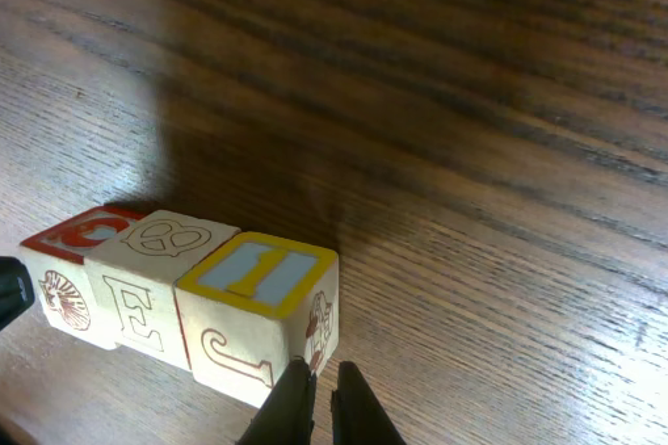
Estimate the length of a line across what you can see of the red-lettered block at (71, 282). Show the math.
True size ≈ 3.8 cm
Endpoints: (62, 330), (86, 212)
Size in pixels = √((86 - 62)² + (330 - 212)²) = 120 px
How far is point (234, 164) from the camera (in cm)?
11.4
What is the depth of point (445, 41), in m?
0.079
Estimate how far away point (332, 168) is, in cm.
10.1
